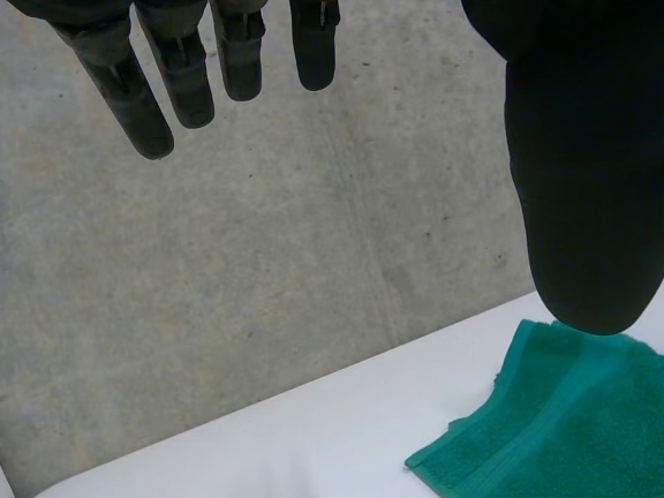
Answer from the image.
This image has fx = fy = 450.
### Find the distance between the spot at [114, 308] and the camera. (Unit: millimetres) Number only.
610

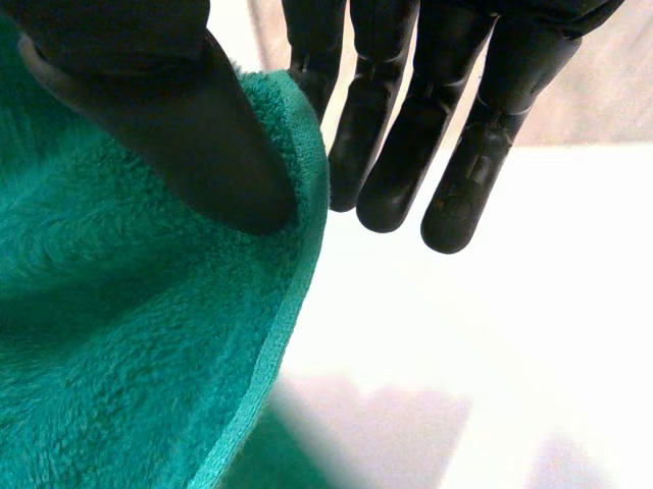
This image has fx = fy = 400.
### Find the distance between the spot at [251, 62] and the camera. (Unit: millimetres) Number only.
886

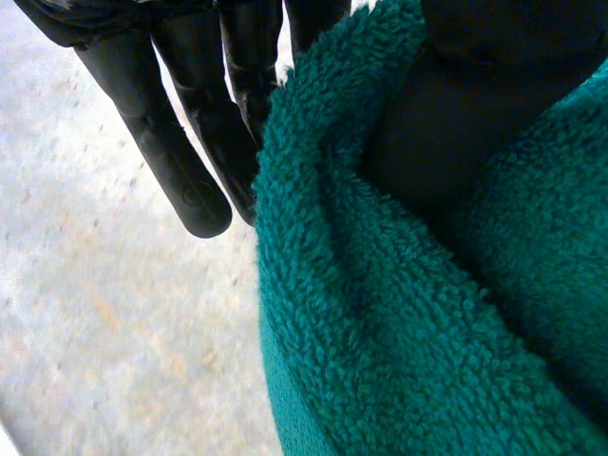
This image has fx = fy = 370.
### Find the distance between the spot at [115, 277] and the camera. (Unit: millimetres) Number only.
682

